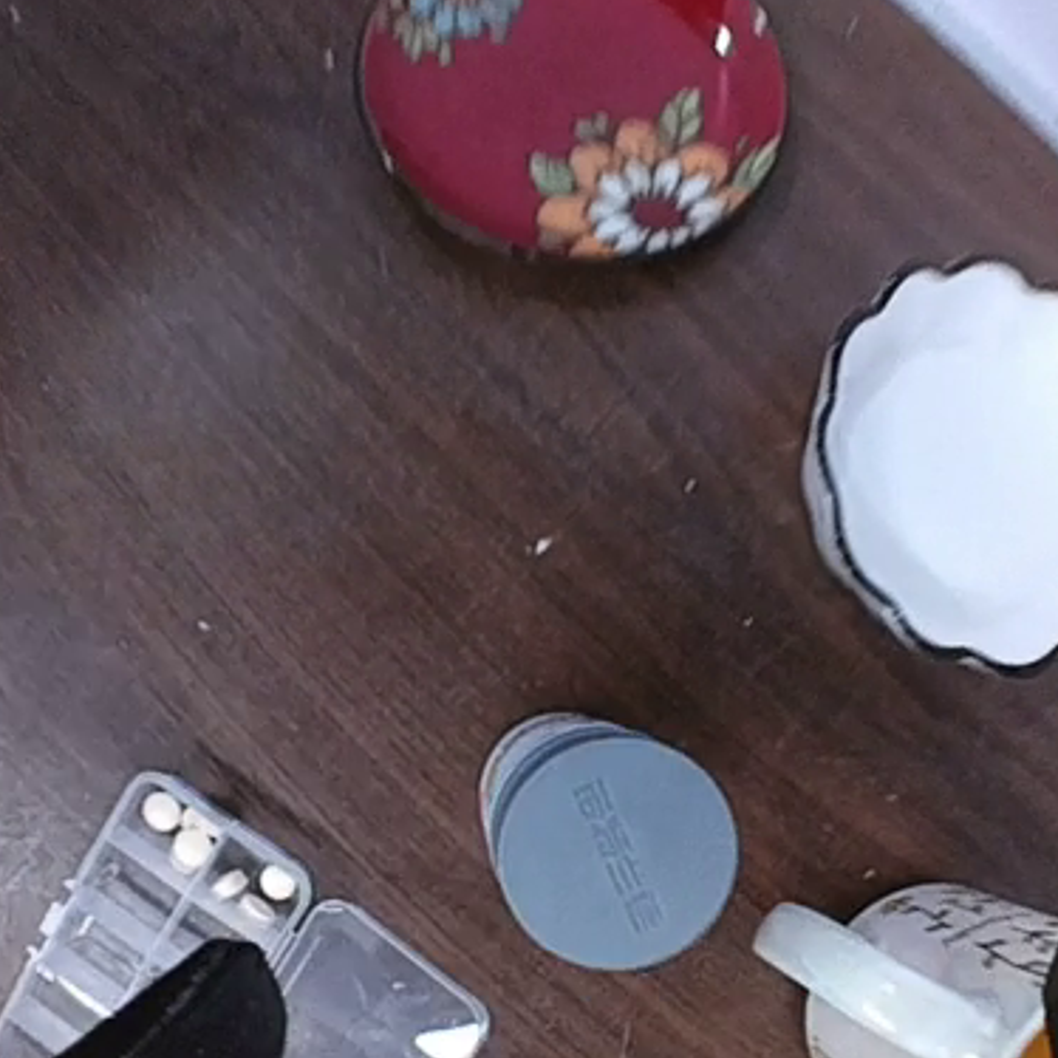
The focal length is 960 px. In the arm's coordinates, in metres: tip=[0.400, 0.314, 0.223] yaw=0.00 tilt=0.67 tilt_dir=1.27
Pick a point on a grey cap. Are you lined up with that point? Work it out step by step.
Grey cap: at (615, 850)
Spot straight below the gripper: (555, 864)
Gap right in the picture ≈ 0.013 m
Gap up in the picture ≈ 0.003 m
Picture right, in the arm's axes = (cos(yaw), sin(yaw)) = (cos(0.00), sin(0.00)) = (1.000, 0.000)
Picture up, in the arm's axes = (-sin(yaw), cos(yaw)) = (0.000, 1.000)
Move = gap right * picture right + gap up * picture up = 0.013 * (1.000, 0.000) + 0.003 * (0.000, 1.000) = (0.013, 0.003) m
New position = tip + move = (0.400, 0.314) + (0.013, 0.003) = (0.413, 0.317) m
Length of the move = sqrt(0.013^2 + 0.003^2) = 0.013 m
Lined up (within 0.02 m)? 0.013 < 0.02, so yes
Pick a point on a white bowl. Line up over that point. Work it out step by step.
White bowl: at (985, 456)
Spot straight below the gripper: (555, 864)
Gap right in the picture ≈ 0.168 m
Gap up in the picture ≈ 0.119 m
Picture right, in the arm's axes = (cos(yaw), sin(yaw)) = (cos(0.00), sin(0.00)) = (1.000, 0.000)
Picture up, in the arm's axes = (-sin(yaw), cos(yaw)) = (0.000, 1.000)
Move = gap right * picture right + gap up * picture up = 0.168 * (1.000, 0.000) + 0.119 * (0.000, 1.000) = (0.168, 0.119) m
New position = tip + move = (0.400, 0.314) + (0.168, 0.119) = (0.568, 0.433) m
Length of the move = sqrt(0.168^2 + 0.119^2) = 0.206 m
Lined up before moving (within 0.02 m)? 0.206 >= 0.02, so no
